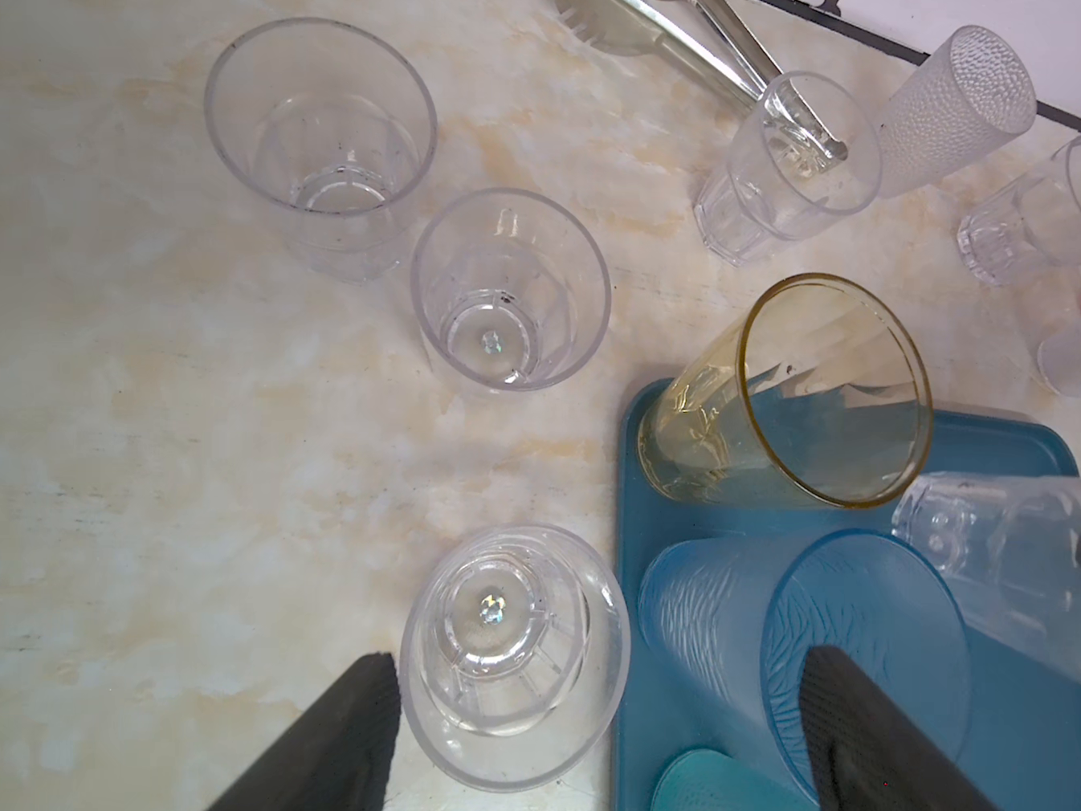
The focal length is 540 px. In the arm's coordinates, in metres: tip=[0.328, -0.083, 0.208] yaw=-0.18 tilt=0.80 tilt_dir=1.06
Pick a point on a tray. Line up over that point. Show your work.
Tray: pixel (1045, 755)
Where the gripper would land: (474, 594)
Offset right in the image ≈ 0.378 m
Offset up in the image ≈ -0.108 m
Image right, in the arm's axes = (cos(yaw), sin(yaw)) = (cos(-0.18), sin(-0.18)) = (0.984, -0.179)
Image up, in the arm's axes = (-sin(yaw), cos(yaw)) = (0.179, 0.984)
Move = offset right · image right + offset up · image up = 0.378 · (0.984, -0.179) + (-0.108) · (0.179, 0.984) = (0.353, -0.174) m
New position = tip + move = (0.328, -0.083) + (0.353, -0.174) = (0.681, -0.257) m
Distance to move = √(0.353² + (-0.174)²) = 0.394 m
Lined up before moving (within 0.02 m)? 0.394 ≥ 0.02, so no
